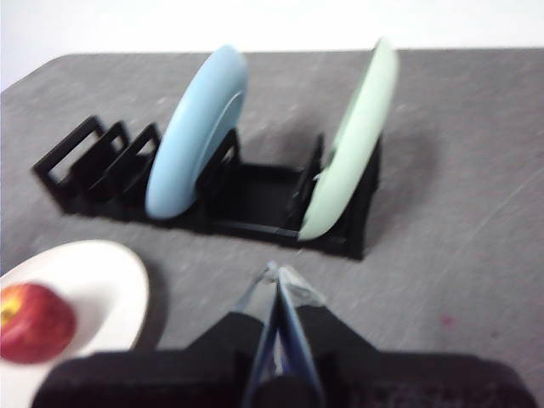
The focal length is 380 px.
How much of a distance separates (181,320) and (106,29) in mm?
775

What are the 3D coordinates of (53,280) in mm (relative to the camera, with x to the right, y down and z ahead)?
(-251, 87, 429)

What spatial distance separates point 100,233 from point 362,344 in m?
0.468

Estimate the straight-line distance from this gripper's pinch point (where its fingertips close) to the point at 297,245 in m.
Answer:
0.278

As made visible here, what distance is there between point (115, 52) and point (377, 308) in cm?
87.4

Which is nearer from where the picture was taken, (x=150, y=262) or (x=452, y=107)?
(x=150, y=262)

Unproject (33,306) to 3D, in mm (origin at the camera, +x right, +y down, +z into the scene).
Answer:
(-211, 89, 332)

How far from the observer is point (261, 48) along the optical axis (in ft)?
2.616

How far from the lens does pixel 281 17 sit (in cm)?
73.8

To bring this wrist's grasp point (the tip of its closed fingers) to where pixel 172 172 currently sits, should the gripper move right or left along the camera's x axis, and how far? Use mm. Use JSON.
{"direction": "left", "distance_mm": 95}

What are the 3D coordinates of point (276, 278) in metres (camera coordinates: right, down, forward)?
(-0.001, 0.024, 0.120)

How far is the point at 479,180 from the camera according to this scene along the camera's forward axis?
0.445 meters

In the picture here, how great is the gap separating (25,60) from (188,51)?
484 millimetres

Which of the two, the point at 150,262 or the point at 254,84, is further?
the point at 254,84

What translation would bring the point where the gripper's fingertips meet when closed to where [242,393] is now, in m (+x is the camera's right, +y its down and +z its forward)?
(-0.006, 0.007, -0.067)

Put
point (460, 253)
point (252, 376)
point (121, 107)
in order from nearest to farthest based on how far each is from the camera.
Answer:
point (252, 376) → point (460, 253) → point (121, 107)

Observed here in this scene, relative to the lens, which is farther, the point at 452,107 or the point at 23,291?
the point at 452,107

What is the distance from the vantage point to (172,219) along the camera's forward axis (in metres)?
0.455

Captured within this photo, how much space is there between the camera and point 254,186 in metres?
0.493

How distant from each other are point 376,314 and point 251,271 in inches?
5.28

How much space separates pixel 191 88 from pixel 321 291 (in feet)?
0.728

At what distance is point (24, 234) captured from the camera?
0.504 meters

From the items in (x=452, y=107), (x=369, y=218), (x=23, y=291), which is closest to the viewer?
(x=23, y=291)

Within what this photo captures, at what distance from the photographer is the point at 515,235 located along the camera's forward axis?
1.259ft

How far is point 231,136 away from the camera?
46.4 cm

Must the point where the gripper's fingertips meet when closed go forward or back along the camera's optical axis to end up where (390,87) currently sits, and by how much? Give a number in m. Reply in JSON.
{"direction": "forward", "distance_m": 0.167}

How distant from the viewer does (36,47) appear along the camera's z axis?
97.5 centimetres
